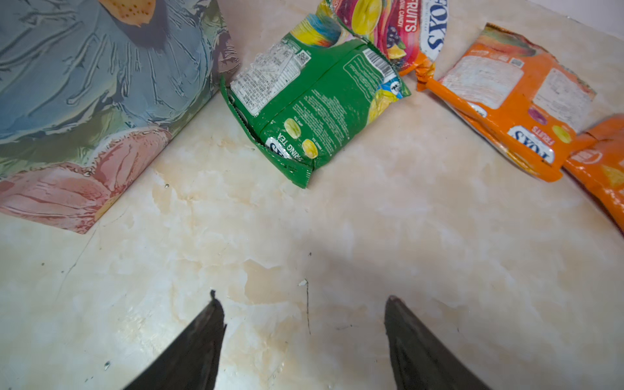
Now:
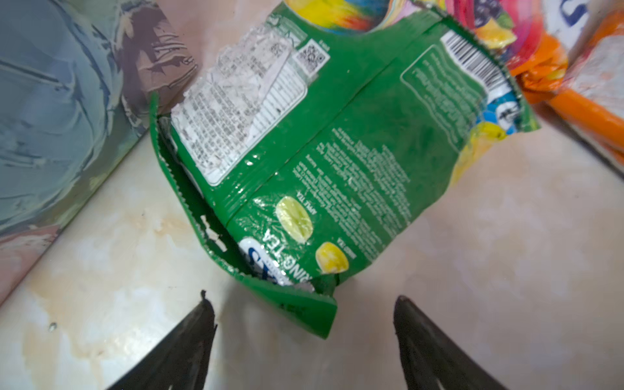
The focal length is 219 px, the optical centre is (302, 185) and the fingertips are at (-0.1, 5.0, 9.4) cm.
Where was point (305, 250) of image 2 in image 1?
[297, 142]
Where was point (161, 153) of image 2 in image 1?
[227, 101]
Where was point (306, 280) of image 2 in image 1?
[297, 157]
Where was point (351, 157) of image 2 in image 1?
[319, 101]
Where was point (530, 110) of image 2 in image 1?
[404, 85]
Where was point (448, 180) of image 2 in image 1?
[367, 116]
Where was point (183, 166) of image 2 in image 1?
[237, 108]
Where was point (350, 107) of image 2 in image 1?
[320, 80]
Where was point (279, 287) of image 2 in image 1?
[285, 158]
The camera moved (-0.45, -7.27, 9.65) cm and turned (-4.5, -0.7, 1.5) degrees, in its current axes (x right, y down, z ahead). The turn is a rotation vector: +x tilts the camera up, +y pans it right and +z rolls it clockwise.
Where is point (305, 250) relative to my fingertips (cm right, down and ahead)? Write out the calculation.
Match in image 1: (297, 142)
Lens distortion: small, but non-square pixels can throw off triangulation
Depth ~ 8.7 cm
Right of the camera ~ 0.1 cm
Down from the camera ~ 2.4 cm
From the fingertips = (right, down, depth) - fingertips = (0.1, 2.4, 8.7) - (-0.1, 5.0, 9.4) = (0.2, -2.6, -0.7) cm
Is that point where the fingertips would close? no
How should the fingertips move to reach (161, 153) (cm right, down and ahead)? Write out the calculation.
Match in image 1: (227, 101)
Lens distortion: small, but non-square pixels can throw off triangulation
Depth ~ 9.9 cm
Right of the camera ~ -6.4 cm
Down from the camera ~ -1.3 cm
From the fingertips = (right, down, depth) - fingertips = (-6.4, -1.3, 9.9) - (-0.1, 5.0, 9.4) = (-6.3, -6.3, 0.5) cm
Is that point where the fingertips would close? no
